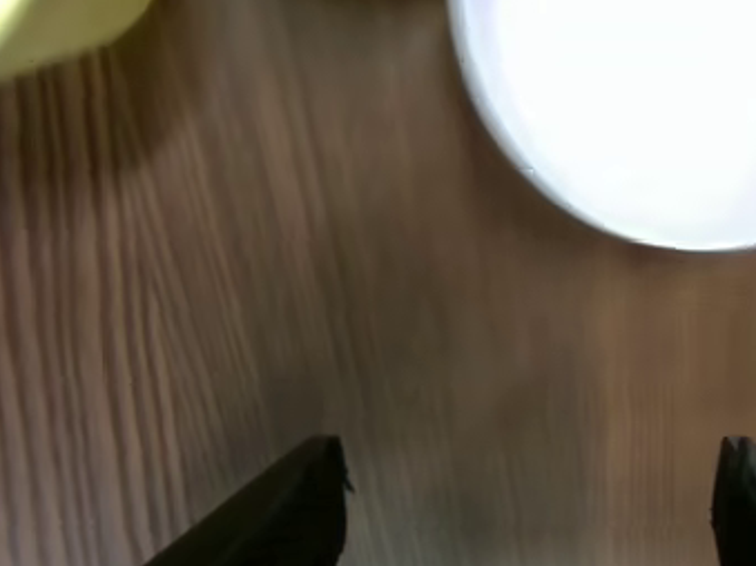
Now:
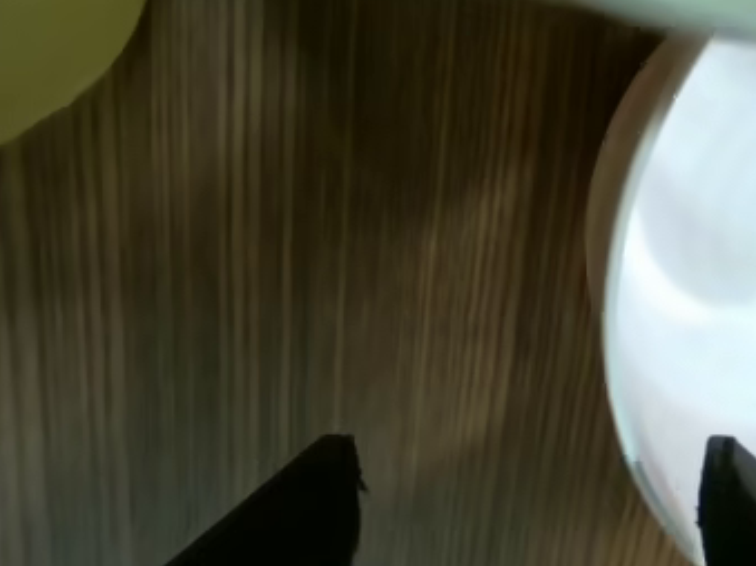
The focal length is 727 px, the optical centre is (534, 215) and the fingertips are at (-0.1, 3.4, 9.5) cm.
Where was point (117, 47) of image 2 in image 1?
out of view
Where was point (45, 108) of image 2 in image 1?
[126, 22]
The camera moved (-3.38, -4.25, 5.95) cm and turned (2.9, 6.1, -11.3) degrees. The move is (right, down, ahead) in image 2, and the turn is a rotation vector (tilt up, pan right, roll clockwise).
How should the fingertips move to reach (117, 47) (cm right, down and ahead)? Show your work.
Same point in image 1: out of view, so can't triangulate
Depth by eye ≈ 10.9 cm
Right of the camera = (x − centre x) × depth ÷ focal length = (117 − 534) × 10.9 ÷ 727 = -6.3 cm
Down from the camera = (y − centre y) × depth ÷ focal length = (47 − 215) × 10.9 ÷ 727 = -2.5 cm
From the fingertips = (right, down, depth) − fingertips = (-6.3, -2.5, 10.9) − (-0.1, 3.4, 9.5) = (-6.2, -5.9, 1.4) cm
Would closing now pinch that exact spot? no
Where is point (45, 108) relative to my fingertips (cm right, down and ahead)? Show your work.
Same point in image 1: (126, 22)
Lens distortion: small
Without the rotation = (126, 22) rotated by (-2.9, -6.1, 11.3) degrees = (71, -38)
Parallax in y = -38 − 108 = -146 px
Pixels from centre = -38 − 215 = -253 px
Depth = (focal length × move down − pixels from centre × move ahead) ÷ parallax = (727 × (-4.25) − (-253) × 5.95) ÷ (-146) = (-3089.75 − (-1505.35)) ÷ (-146) = -1584.4 ÷ (-146) = 10.9 cm
Right of the camera = (x − centre x) × depth ÷ focal length = (45 − 534) × 10.9 ÷ 727 = -7.3 cm
Down from the camera = (y − centre y) × depth ÷ focal length = (108 − 215) × 10.9 ÷ 727 = -1.6 cm
From the fingertips = (right, down, depth) − fingertips = (-7.3, -1.6, 10.9) − (-0.1, 3.4, 9.5) = (-7.2, -5.0, 1.4) cm
Would closing now pinch that exact spot? no
